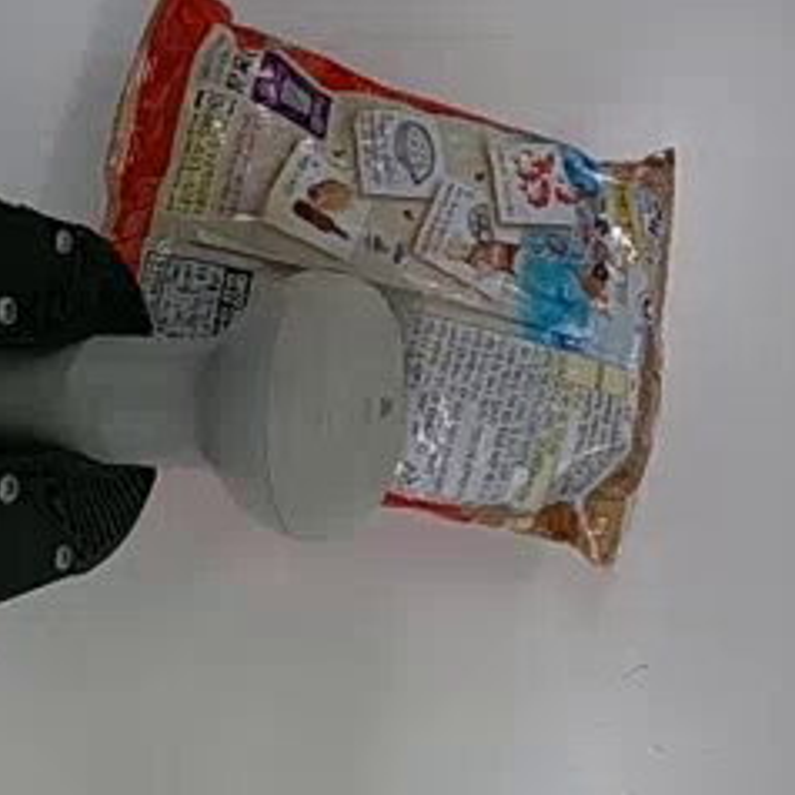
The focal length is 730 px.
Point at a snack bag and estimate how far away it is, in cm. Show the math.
Position in the image: (285, 168)
Opposite edges: (110, 185), (658, 370)
Apparent size = sqrt((658 - 110)**2 + (370 - 185)**2) = 578 px
Actual size ~ 20.6 cm
Depth = focal length * actual size / apparent size = 730 * 20.6 / 578 = 26.0 cm
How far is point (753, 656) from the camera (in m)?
0.32
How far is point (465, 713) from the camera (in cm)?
27.6
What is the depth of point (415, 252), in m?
0.24
